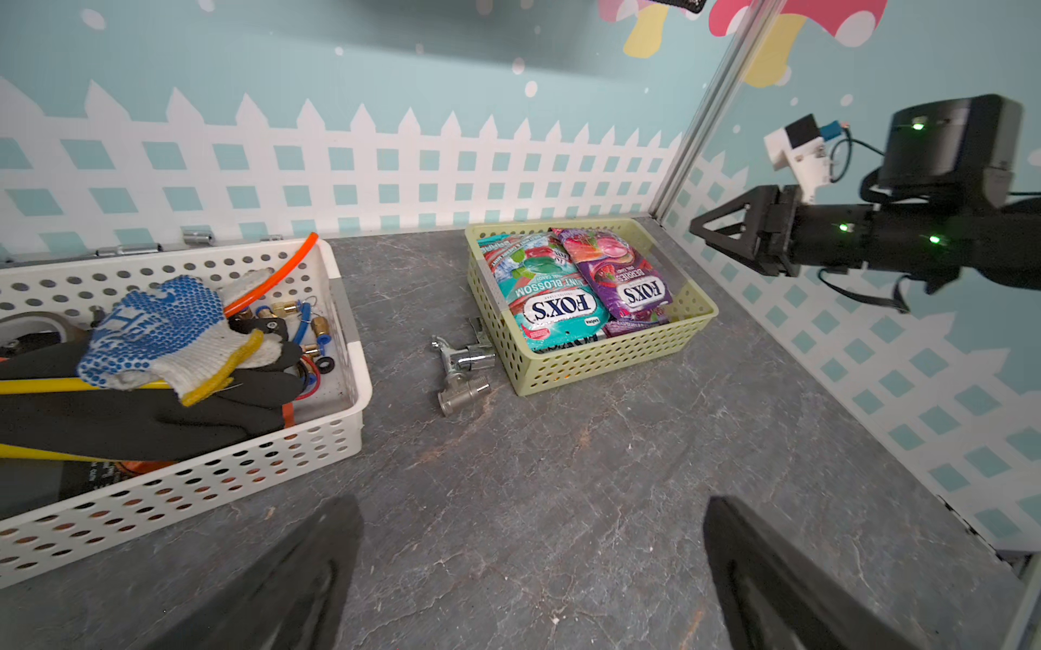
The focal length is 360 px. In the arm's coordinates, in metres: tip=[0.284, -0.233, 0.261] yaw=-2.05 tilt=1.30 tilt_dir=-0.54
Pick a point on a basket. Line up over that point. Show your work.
Basket: at (537, 373)
Where the gripper would land: below the picture
Offset right in the picture ≈ 0.056 m
Offset up in the picture ≈ 0.208 m
Picture right, in the arm's axes = (cos(yaw), sin(yaw)) = (cos(-2.05), sin(-2.05)) = (-0.461, -0.887)
Picture up, in the arm's axes = (-sin(yaw), cos(yaw)) = (0.887, -0.461)
Move = offset right * picture right + offset up * picture up = 0.056 * (-0.461, -0.887) + 0.208 * (0.887, -0.461) = (0.159, -0.146) m
Goal = tip + move = (0.284, -0.233) + (0.159, -0.146) = (0.443, -0.379) m
Length of the move = sqrt(0.159^2 + (-0.146)^2) = 0.216 m
Lined up already (within 0.02 m)? 0.216 >= 0.02, so no
